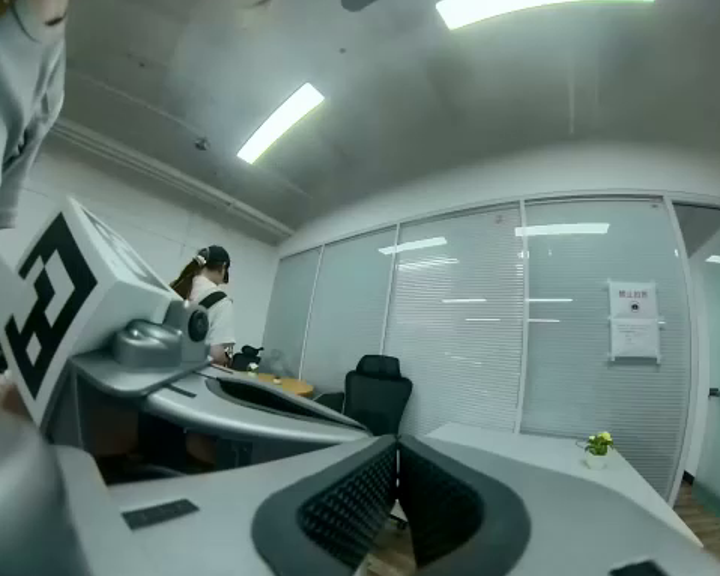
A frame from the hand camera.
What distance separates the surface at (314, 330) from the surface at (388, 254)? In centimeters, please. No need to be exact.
107 cm
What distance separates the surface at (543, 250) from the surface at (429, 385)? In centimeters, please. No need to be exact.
122 cm
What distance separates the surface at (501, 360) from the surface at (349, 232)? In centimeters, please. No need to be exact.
189 cm
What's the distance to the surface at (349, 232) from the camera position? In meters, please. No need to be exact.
2.43 m
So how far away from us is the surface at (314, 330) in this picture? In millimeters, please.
2329 mm
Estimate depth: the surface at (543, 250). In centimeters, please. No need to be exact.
119 cm
